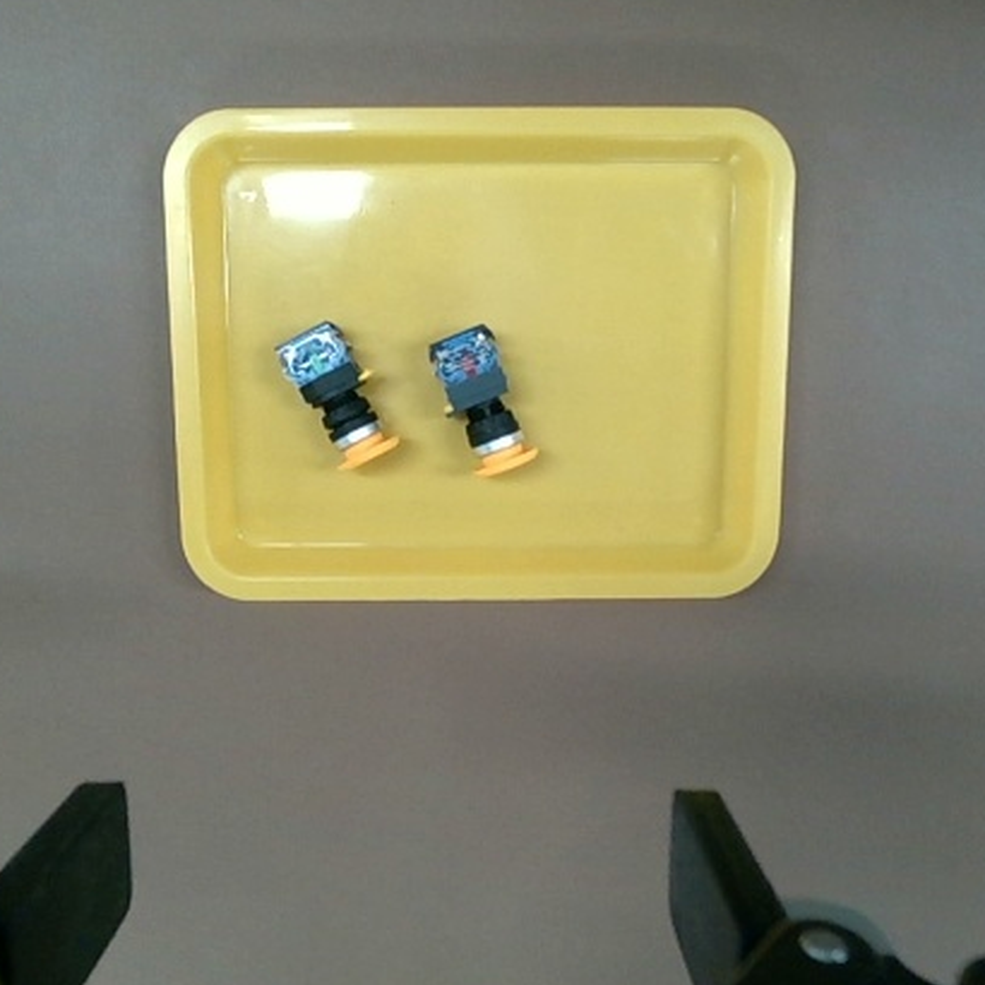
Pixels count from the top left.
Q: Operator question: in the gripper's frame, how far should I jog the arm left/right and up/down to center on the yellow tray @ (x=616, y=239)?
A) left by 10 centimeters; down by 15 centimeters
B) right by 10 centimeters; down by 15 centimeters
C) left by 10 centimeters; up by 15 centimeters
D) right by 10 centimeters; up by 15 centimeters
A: D
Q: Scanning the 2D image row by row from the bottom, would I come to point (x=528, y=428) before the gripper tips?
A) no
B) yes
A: A
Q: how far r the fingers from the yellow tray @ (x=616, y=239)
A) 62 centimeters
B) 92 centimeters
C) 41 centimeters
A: C
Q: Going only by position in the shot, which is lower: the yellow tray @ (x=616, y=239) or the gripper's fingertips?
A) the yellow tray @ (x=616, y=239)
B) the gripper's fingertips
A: B
